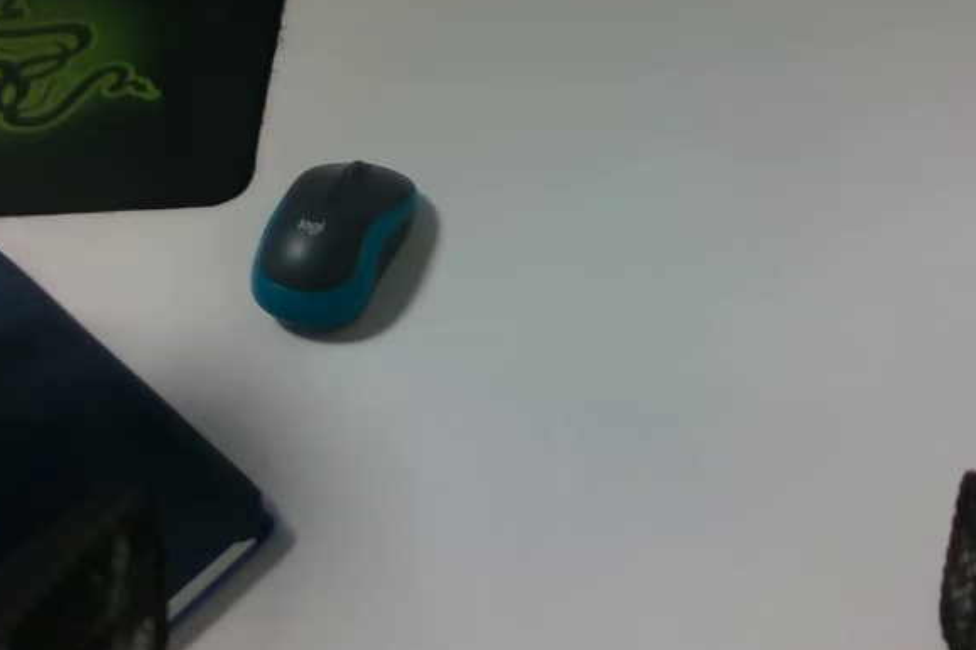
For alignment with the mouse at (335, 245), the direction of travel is left.
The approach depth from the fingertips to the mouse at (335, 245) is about 308 millimeters.
